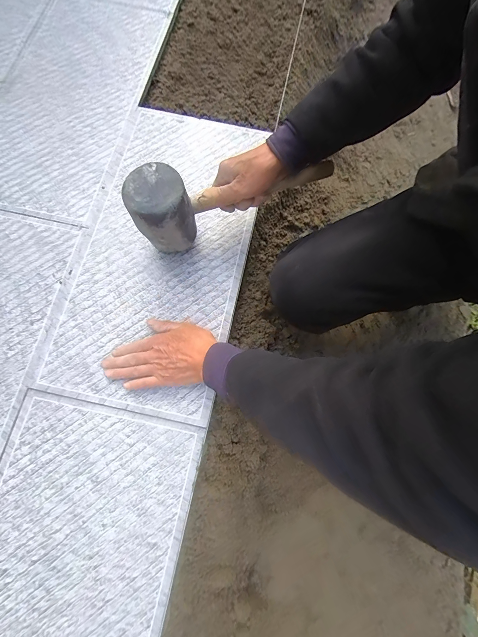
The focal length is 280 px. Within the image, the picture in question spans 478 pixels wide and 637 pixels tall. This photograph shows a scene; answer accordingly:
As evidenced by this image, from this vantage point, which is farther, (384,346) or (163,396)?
(384,346)

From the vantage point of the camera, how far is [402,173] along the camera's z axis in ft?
2.594

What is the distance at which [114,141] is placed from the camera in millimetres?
586

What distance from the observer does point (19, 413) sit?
45.2 cm

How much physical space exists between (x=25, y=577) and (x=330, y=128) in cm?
75.2

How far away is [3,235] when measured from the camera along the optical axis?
1.720 ft

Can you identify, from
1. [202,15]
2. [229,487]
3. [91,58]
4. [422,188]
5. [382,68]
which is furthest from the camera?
[202,15]

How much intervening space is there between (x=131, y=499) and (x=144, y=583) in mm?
111

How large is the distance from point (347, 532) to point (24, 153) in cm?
100.2

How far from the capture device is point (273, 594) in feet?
1.723

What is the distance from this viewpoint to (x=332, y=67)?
78.1cm

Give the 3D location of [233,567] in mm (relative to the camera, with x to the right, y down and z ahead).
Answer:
(-9, 408, 463)

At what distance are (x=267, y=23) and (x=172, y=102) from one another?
0.340 m

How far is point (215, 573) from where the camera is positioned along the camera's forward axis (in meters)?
0.450

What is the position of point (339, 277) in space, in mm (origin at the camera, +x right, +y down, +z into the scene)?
(149, -61, 417)

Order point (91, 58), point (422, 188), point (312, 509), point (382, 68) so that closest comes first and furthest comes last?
point (382, 68) → point (422, 188) → point (312, 509) → point (91, 58)

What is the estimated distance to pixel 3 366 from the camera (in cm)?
46.8

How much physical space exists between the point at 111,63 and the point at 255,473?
0.904 m

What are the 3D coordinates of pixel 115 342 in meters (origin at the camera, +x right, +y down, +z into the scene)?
(-0.210, 0.040, 0.479)

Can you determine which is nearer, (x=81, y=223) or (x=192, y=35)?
(x=81, y=223)

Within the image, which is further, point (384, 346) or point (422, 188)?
point (384, 346)

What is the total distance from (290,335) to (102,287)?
370 mm

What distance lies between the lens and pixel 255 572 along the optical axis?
51.9 cm
